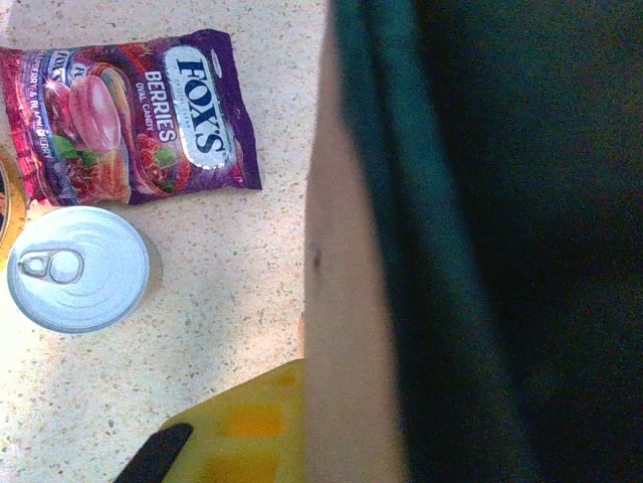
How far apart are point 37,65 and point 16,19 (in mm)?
62

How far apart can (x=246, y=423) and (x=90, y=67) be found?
285mm

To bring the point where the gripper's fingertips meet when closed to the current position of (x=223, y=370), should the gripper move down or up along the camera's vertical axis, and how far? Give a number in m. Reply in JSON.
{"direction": "down", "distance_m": 0.064}

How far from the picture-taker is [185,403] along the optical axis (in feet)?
0.943

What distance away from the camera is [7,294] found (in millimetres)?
268

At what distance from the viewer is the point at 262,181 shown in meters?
0.322

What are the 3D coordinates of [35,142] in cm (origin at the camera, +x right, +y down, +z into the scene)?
(-19.7, -6.8, 26.7)

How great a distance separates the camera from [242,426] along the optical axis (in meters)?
0.071

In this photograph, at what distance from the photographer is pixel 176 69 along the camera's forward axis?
284 millimetres

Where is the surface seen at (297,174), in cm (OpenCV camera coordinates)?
(-2.0, -5.6, 33.1)

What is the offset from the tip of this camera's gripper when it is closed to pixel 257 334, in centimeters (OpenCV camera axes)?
(-5.1, 3.9, 21.3)

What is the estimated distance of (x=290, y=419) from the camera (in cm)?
7.1

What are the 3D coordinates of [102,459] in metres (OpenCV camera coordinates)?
(-0.153, 0.152, 0.270)

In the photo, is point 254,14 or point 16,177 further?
point 254,14

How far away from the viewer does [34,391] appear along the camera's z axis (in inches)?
10.44

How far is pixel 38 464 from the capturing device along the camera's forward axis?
0.856 feet

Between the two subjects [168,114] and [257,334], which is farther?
[257,334]

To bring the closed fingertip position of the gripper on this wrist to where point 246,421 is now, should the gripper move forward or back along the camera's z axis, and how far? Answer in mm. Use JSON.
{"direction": "back", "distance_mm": 22}

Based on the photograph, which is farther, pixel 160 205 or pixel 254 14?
pixel 254 14

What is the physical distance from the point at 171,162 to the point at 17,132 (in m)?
0.104

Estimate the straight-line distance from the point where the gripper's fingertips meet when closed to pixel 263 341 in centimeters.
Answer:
22.3

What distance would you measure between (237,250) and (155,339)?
0.294 feet

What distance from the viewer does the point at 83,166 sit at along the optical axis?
0.892 feet

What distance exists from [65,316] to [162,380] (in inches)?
3.60

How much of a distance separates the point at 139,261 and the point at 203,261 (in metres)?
0.070
